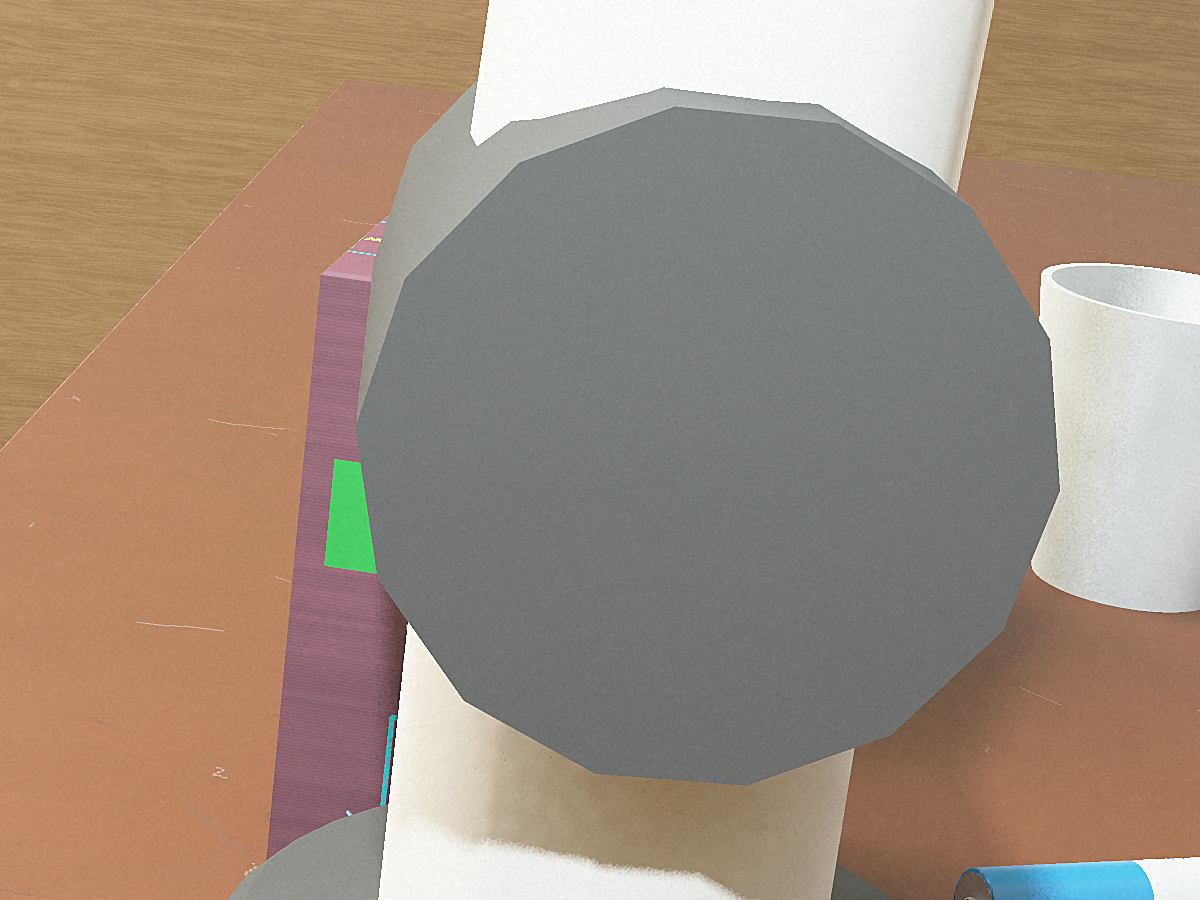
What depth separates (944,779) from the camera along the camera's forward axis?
614mm

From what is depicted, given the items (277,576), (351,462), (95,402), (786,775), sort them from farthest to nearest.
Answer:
(95,402) → (277,576) → (351,462) → (786,775)

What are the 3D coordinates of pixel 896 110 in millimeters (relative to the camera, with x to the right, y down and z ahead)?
(43, -49, 365)

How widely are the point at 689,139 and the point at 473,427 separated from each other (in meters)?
0.049

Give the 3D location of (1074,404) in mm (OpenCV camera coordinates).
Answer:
(139, -13, 749)

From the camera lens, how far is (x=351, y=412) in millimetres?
493

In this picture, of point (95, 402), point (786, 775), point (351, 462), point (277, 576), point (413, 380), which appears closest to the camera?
point (413, 380)

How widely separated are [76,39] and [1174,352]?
273.8 cm

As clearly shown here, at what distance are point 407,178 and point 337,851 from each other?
12.1 cm

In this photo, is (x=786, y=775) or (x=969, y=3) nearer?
(x=969, y=3)

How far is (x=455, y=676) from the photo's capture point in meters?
0.362

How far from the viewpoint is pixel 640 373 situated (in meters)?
0.351

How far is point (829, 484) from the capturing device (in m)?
0.357

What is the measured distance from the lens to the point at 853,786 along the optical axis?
1.978ft

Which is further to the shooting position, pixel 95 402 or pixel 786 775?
pixel 95 402

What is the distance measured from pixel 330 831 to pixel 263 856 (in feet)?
0.234

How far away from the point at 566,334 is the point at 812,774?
0.299 feet

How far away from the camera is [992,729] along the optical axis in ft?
2.132

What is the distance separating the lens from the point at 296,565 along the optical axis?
503 mm

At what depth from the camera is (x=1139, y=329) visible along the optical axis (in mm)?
728

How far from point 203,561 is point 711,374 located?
0.372 metres

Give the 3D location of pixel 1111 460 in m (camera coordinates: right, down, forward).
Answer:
(0.150, 0.003, 0.745)
